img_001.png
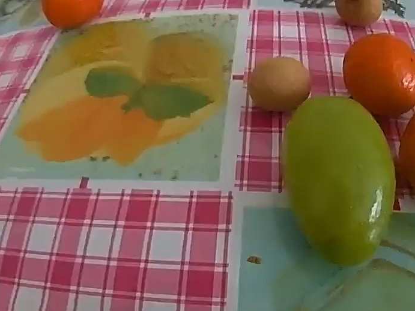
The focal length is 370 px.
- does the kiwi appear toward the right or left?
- Right.
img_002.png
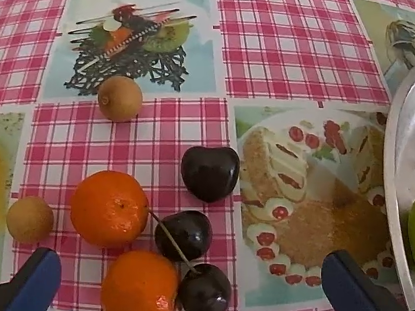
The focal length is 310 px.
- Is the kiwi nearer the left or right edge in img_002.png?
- Left.
